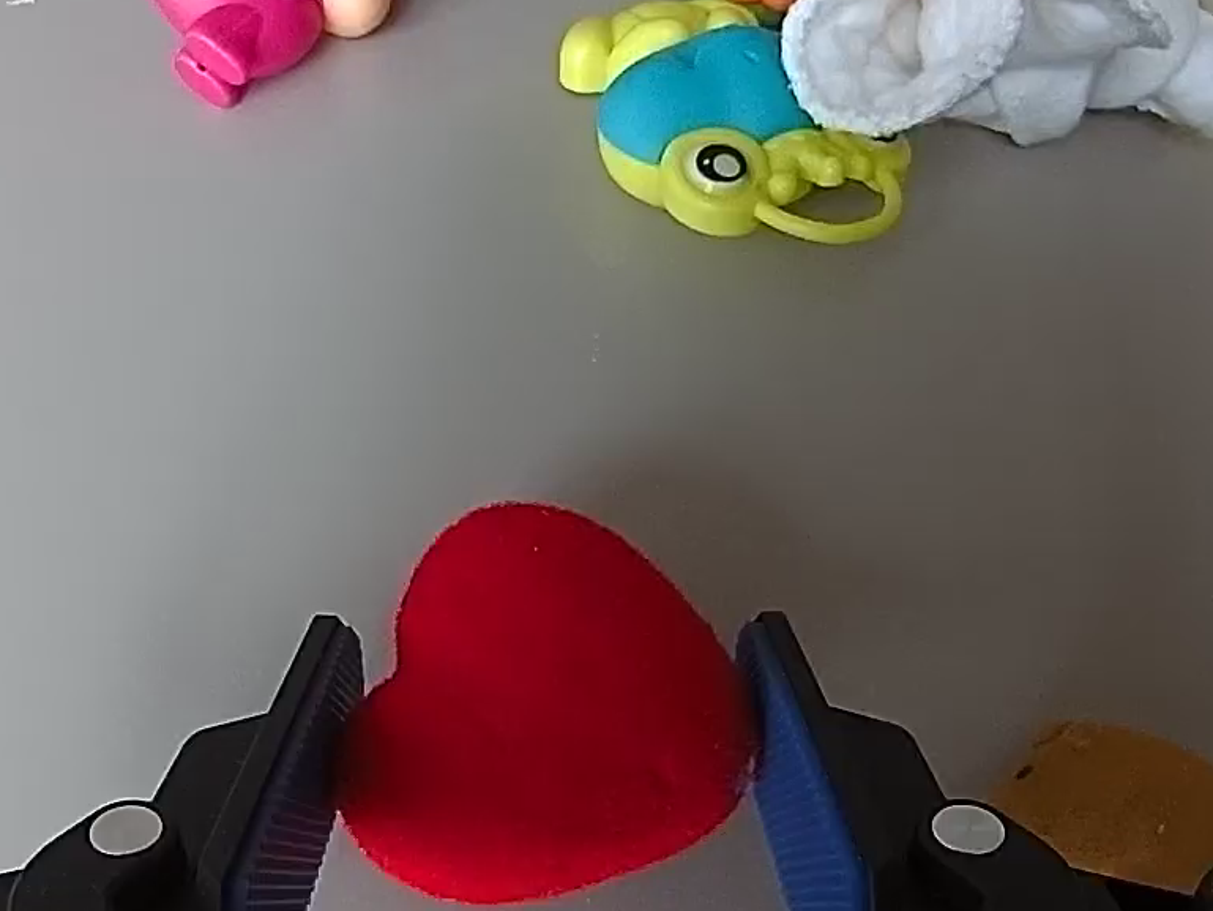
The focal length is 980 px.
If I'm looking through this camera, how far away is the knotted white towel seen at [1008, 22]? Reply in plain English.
Approximately 5.1 inches.
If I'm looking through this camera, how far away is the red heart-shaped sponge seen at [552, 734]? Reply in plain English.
Approximately 3.9 inches.
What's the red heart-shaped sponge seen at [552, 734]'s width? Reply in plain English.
Around 1.6 inches across.
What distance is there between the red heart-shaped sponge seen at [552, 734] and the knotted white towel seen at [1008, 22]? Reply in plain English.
4.8 inches
